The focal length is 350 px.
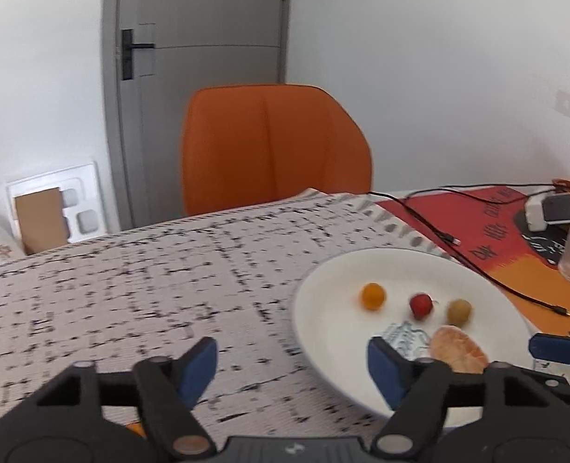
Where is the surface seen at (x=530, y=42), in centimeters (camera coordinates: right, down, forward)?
(58.9, -48.2, 59.2)

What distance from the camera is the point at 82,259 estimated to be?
36.8 cm

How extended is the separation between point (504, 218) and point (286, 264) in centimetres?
45.1

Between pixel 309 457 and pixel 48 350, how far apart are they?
0.953 ft

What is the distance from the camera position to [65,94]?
3.965 ft

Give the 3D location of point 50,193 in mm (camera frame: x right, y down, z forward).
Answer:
(-1061, -196, 1301)

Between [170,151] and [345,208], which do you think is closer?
[345,208]

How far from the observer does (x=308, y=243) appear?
410 mm

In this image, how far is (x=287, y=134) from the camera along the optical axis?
0.799 metres

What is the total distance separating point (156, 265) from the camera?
36.0 cm

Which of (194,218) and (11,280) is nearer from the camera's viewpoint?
(11,280)

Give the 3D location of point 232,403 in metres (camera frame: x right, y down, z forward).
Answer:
(-0.037, 0.120, 0.220)

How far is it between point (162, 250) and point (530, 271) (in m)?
0.493

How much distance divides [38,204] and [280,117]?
4.008 feet

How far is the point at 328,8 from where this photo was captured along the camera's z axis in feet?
4.089

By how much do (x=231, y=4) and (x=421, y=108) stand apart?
1041 millimetres

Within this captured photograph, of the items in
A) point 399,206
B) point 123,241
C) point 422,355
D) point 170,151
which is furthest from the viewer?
point 170,151

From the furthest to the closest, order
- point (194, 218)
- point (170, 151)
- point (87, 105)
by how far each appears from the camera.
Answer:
point (170, 151) → point (87, 105) → point (194, 218)

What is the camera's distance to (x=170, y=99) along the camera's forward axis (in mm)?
1453

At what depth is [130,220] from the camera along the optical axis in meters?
1.596

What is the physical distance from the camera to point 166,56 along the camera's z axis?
4.451 ft

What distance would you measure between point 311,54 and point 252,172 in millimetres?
981

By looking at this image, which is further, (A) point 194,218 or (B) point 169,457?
(A) point 194,218
